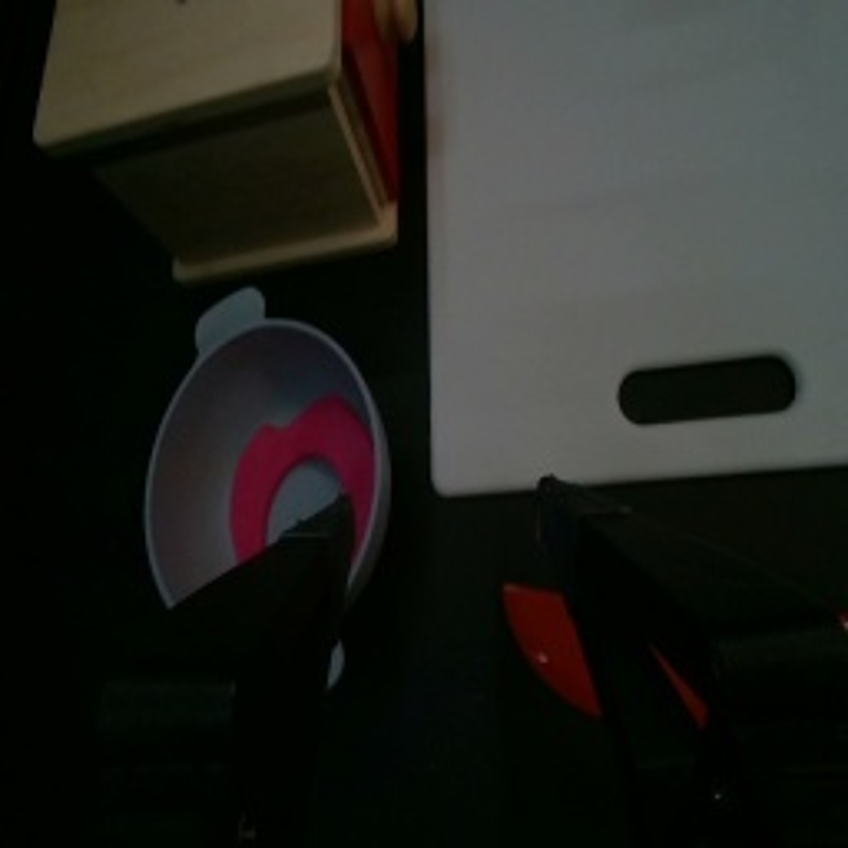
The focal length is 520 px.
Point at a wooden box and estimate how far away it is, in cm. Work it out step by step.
Position in the image: (246, 137)
Opposite edges: (38, 142), (395, 142)
Size in the image = 395 - 38 = 357 px
Real size ≈ 18.0 cm
Depth = focal length * real size / size in the image = 520 * 18.0 / 357 = 26.2 cm
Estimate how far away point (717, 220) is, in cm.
27.8
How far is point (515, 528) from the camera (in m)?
0.27
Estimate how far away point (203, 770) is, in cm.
7.0
